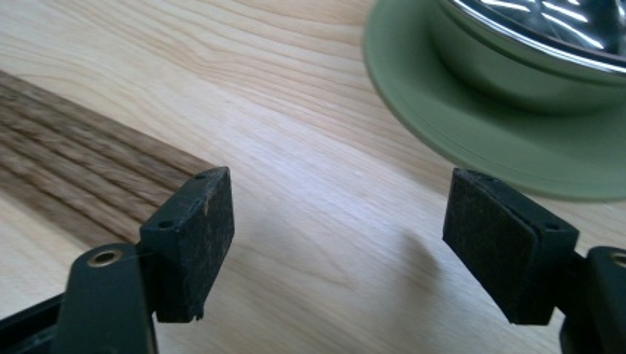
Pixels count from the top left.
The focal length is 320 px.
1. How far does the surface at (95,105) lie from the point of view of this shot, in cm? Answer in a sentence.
The surface at (95,105) is at a depth of 14.0 centimetres.
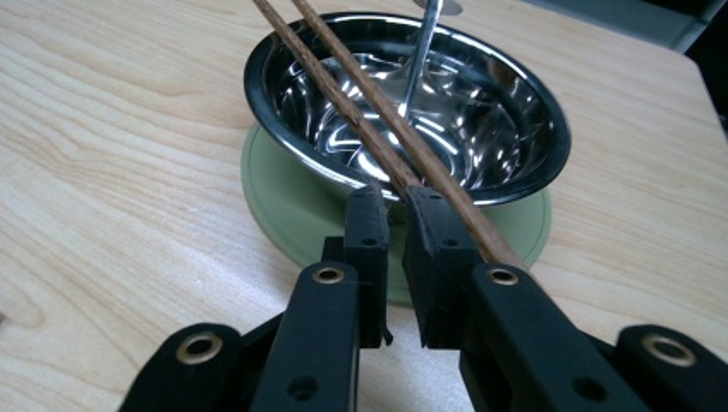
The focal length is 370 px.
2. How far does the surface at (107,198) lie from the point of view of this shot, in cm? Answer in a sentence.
The surface at (107,198) is at a depth of 16.0 centimetres.
